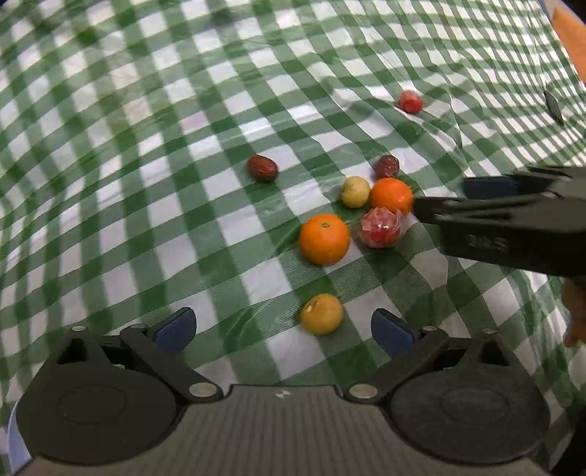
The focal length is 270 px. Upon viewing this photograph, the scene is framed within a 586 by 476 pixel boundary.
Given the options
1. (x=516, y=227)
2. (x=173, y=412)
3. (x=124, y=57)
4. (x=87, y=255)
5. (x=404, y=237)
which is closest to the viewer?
(x=173, y=412)

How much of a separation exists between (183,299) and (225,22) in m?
0.364

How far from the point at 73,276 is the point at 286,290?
0.711 ft

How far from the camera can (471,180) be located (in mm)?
175

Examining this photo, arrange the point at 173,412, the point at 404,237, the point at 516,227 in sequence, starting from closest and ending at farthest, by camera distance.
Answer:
the point at 173,412
the point at 516,227
the point at 404,237

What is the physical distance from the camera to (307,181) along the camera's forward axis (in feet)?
0.811

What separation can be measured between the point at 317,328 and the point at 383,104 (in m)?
0.276

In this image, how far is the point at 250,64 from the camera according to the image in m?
0.315

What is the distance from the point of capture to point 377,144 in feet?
0.872

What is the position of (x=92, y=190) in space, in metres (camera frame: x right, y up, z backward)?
(-0.237, 0.067, -0.270)

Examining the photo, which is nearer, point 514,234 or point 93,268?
point 514,234

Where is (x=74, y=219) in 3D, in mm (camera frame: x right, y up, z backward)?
(-248, 30, -250)

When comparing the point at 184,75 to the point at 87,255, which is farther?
the point at 184,75

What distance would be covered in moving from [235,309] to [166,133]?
245mm

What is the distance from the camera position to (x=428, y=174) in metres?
0.241

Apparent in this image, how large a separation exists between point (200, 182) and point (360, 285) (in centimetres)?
17.9

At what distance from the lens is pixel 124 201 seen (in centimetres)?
25.5

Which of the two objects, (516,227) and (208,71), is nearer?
(516,227)

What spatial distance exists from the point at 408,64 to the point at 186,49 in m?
0.332

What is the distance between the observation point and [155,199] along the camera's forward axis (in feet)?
0.830

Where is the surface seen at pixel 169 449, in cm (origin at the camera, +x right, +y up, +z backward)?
(-2.2, -3.9, -3.7)

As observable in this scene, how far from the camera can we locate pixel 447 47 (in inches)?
13.30

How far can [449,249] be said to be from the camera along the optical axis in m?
0.133
